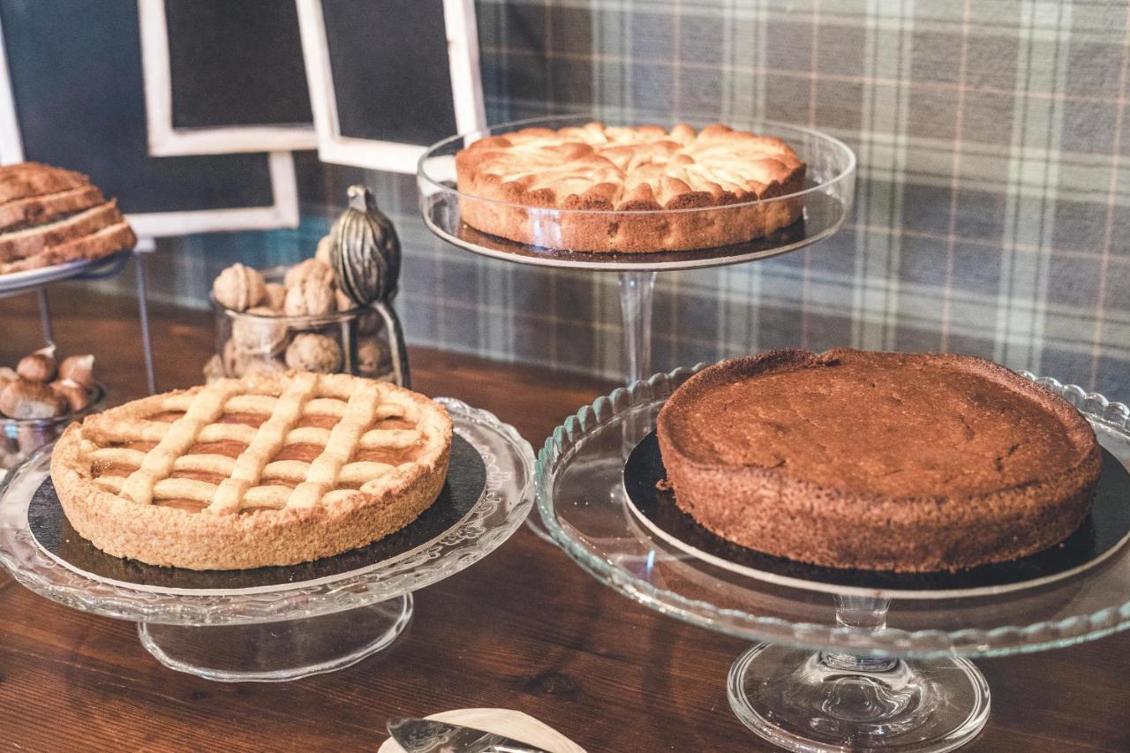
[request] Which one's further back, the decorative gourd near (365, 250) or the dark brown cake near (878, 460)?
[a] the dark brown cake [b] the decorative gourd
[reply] b
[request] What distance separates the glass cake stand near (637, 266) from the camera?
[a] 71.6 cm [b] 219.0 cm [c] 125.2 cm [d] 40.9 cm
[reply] c
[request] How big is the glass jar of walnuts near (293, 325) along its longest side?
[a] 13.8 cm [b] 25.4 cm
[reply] a
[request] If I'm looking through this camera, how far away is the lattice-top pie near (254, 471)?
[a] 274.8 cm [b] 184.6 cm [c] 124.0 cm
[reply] c
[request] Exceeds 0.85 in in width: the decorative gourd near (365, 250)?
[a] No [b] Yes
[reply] b
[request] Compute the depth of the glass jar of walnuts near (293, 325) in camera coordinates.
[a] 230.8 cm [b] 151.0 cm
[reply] b
